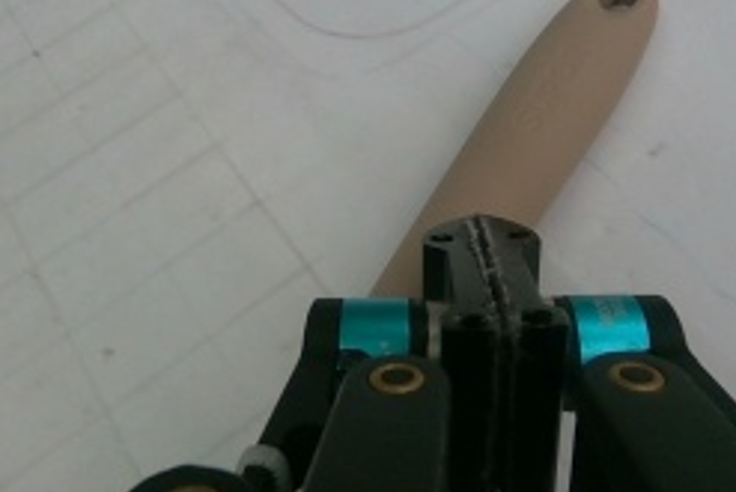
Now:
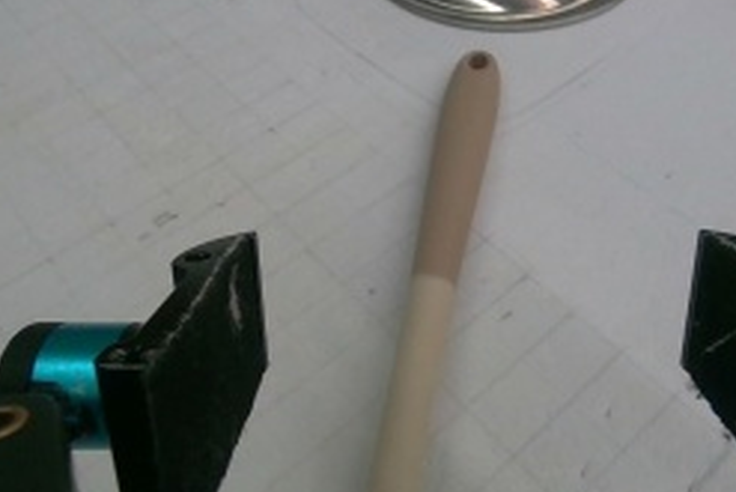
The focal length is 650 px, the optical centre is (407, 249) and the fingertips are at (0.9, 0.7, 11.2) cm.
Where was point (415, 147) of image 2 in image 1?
[237, 88]
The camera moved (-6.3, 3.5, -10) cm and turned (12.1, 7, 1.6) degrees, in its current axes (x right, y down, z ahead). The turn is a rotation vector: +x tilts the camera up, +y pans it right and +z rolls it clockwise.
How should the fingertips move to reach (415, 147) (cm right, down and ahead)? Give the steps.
Same point in image 1: (237, 88)
Lens distortion: small
Without the rotation = (237, 88) rotated by (-12.1, -7, -1.6) degrees = (152, 231)
Parallax in x = 152 - 415 = -263 px
Pixels from centre = 152 - 407 = -255 px
Depth = (focal length · move right - pixels from centre · move ahead) / parallax = (650 · (-6.3) - (-255) · (-10)) / (-263) = (-4095 - 2550) / (-263) = -6645 / (-263) = 25.3 cm
Right of the camera = (x - centre x) · depth / focal length = (415 - 407) · 25.3 / 650 = 0.3 cm
Down from the camera = (y - centre y) · depth / focal length = (147 - 249) · 25.3 / 650 = -4.0 cm
Offset = (right, down, depth) - fingertips = (0.3, -4.0, 25.3) - (0.9, 0.7, 11.2) = (-0.6, -4.7, 14.1) cm
Between the fingers? no
